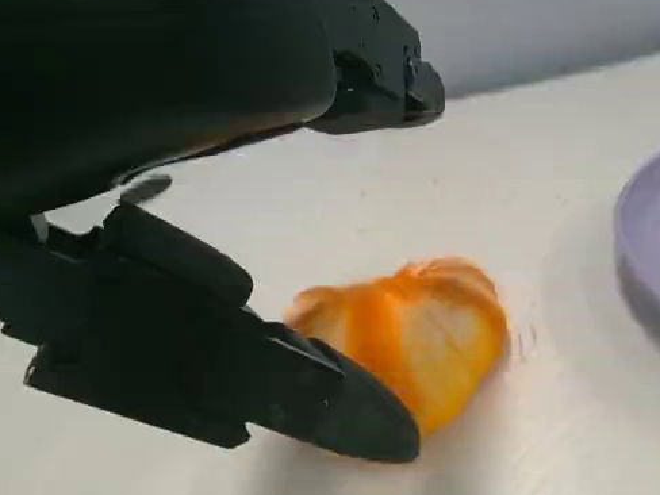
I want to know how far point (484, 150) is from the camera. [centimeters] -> It's about 43.5 centimeters away.
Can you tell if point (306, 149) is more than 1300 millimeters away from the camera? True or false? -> False
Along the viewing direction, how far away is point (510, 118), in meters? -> It's about 0.471 meters away.
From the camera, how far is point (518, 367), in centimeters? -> It's about 24.5 centimeters away.
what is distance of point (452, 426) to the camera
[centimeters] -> About 22.9 centimeters from the camera.
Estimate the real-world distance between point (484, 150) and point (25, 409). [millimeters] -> Roughly 376 millimeters in a straight line.
